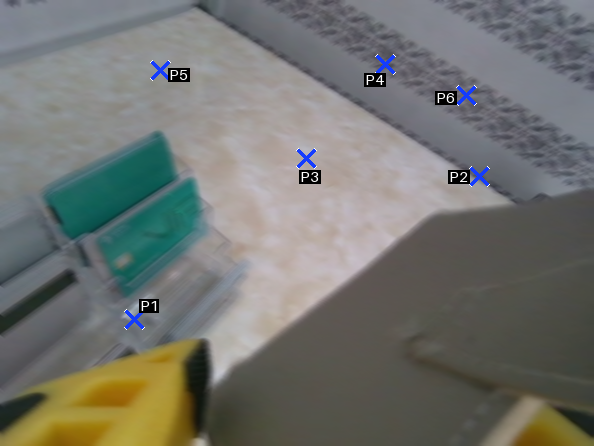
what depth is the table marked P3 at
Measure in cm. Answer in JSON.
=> {"result_cm": 49.0}
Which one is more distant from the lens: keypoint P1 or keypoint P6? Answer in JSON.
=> {"result": "keypoint P6"}
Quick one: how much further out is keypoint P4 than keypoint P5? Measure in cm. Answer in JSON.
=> {"result_cm": 14.0}
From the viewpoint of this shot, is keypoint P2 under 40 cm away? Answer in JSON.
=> {"result": false}
